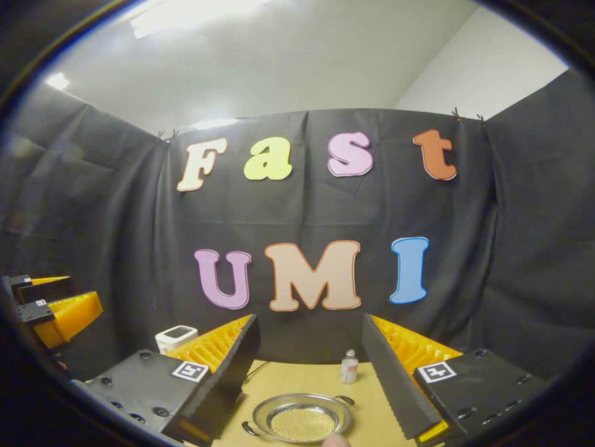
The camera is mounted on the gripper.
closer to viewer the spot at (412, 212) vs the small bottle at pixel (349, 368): The small bottle at pixel (349, 368)
